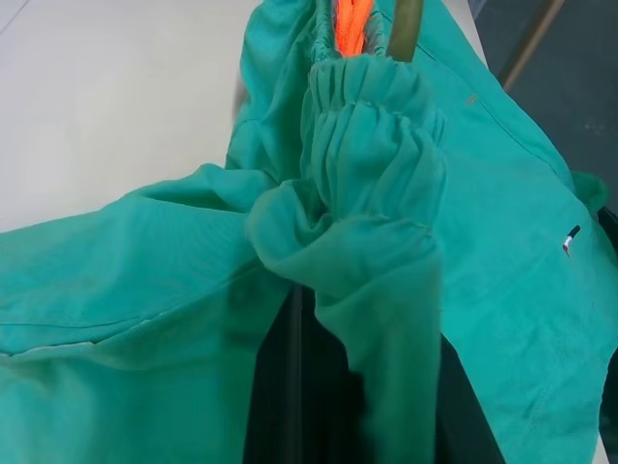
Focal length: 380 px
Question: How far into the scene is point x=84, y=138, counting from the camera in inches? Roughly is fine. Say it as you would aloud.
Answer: nine inches

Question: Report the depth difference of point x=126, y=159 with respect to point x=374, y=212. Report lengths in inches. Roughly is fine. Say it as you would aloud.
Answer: six inches

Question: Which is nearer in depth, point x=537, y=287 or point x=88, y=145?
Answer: point x=537, y=287

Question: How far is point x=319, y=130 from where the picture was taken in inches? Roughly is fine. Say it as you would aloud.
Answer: three inches

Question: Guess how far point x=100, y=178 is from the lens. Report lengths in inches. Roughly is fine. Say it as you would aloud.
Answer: eight inches

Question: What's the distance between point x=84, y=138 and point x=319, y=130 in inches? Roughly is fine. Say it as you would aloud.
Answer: eight inches

